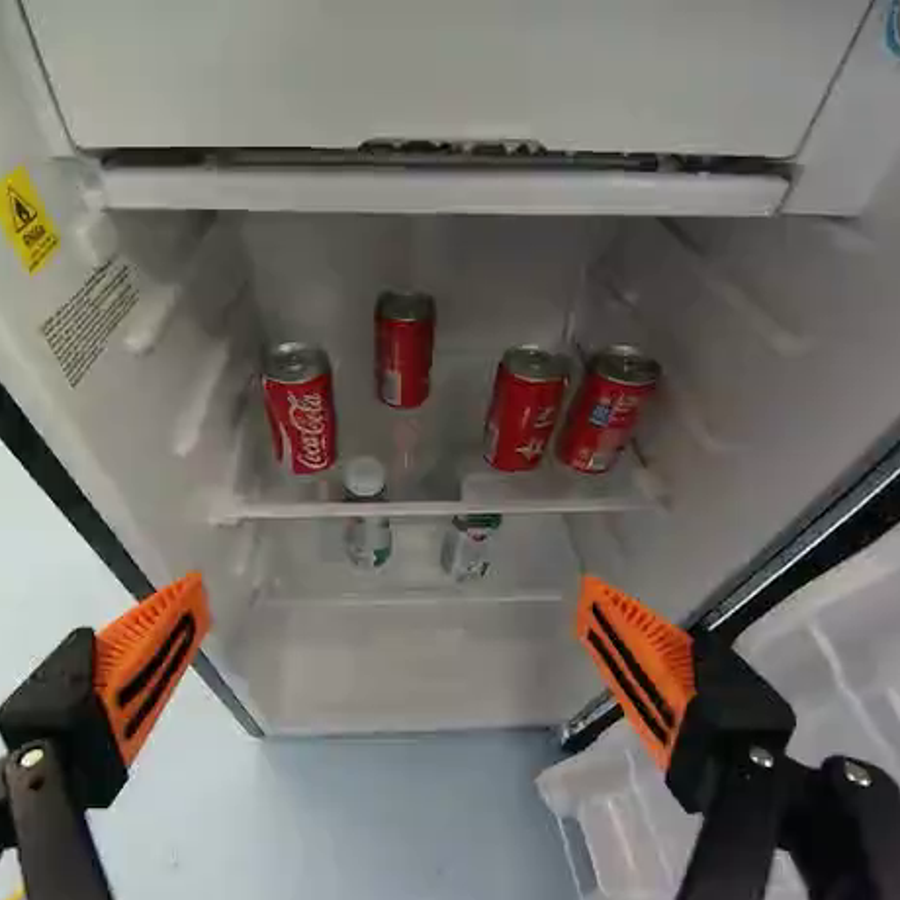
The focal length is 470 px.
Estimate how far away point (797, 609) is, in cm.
21.8
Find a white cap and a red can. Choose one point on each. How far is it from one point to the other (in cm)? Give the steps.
White cap: at (362, 476), depth ≈ 47.2 cm
Red can: at (527, 390), depth ≈ 36.1 cm
Offset in the image plane ≈ 14.8 cm
Depth offset = 47.2 − 36.1 = 11.1 cm
Distance = √(offset in the image plane² + depth offset²) = √(14.8² + 11.1²) = 18.5 cm
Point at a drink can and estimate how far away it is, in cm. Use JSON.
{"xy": [466, 540], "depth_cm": 49.2}
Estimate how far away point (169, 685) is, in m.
0.151
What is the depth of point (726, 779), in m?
0.100
